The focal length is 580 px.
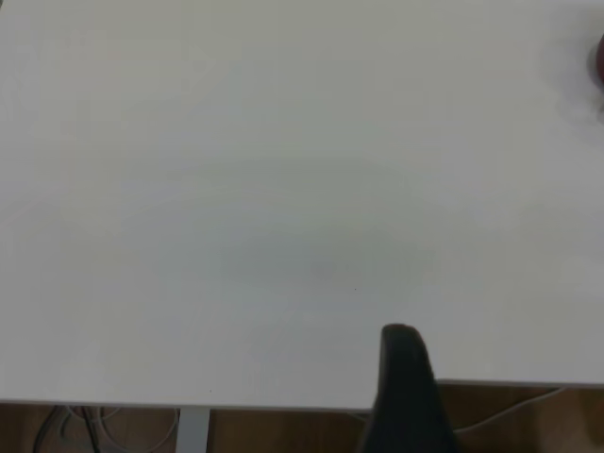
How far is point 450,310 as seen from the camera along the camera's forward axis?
48.0 centimetres

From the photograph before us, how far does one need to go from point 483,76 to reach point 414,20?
3.81 inches

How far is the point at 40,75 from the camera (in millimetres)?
577

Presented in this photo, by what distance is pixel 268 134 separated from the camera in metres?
0.550

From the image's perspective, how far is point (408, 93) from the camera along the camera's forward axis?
0.569m

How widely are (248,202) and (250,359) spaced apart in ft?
0.463

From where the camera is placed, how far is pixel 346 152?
0.542 m

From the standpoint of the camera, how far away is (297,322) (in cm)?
47.5

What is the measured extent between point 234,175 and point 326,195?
0.284ft

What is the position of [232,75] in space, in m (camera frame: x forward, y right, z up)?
(0.578, -0.076, 0.158)

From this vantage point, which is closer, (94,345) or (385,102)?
(94,345)

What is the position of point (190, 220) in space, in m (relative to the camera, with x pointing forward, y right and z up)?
(0.512, -0.105, 0.012)

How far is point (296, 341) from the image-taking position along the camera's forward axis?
0.469m

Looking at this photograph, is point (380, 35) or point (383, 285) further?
point (380, 35)

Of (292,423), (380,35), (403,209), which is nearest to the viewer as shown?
(403,209)

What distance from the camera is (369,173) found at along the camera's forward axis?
53.3cm

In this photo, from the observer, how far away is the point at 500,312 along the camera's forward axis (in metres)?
0.479

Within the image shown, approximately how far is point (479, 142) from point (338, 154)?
134 millimetres

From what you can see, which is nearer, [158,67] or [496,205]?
[496,205]

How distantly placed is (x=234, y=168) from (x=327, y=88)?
0.126 metres

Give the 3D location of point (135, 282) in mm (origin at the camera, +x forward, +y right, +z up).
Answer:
(489, -146, -42)

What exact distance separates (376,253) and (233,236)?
4.94 inches

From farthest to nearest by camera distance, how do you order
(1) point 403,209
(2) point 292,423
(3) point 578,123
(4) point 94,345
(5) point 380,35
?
(2) point 292,423, (5) point 380,35, (3) point 578,123, (1) point 403,209, (4) point 94,345
